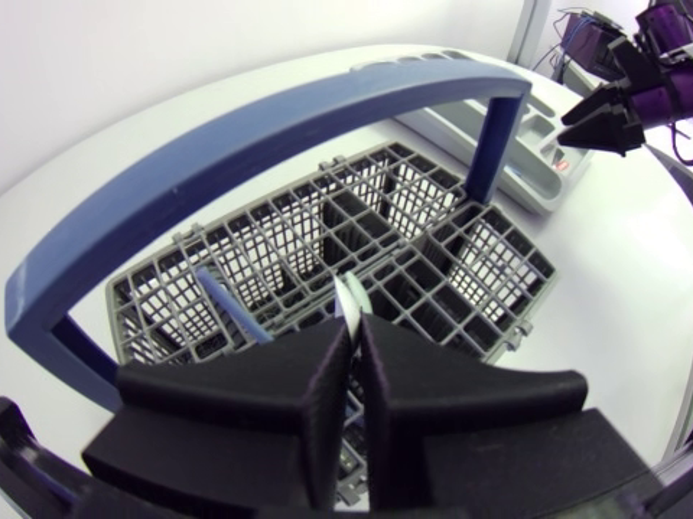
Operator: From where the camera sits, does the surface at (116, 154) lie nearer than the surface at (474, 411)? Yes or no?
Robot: no
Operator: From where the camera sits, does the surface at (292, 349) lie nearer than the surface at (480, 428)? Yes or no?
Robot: no
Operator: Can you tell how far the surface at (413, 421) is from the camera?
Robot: Relative to the camera, the surface at (413, 421) sits at a depth of 3.9 centimeters.
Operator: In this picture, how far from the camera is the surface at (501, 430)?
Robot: The surface at (501, 430) has a depth from the camera of 3.9 centimeters.
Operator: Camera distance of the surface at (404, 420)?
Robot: In camera coordinates, the surface at (404, 420) has a depth of 3.9 centimeters.
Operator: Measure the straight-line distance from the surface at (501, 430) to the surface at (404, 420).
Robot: Measured point to point, the surface at (501, 430) and the surface at (404, 420) are 1.5 centimeters apart.
